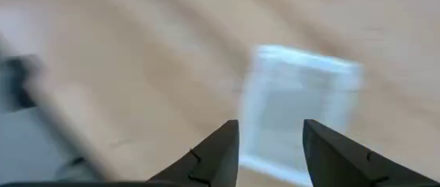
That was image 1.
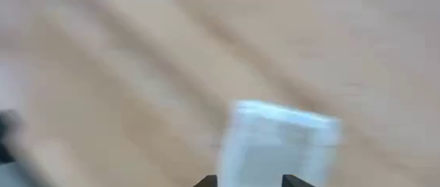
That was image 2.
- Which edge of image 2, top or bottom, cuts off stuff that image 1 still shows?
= bottom
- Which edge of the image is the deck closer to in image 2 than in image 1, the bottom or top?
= bottom
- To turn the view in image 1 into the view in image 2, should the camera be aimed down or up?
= up
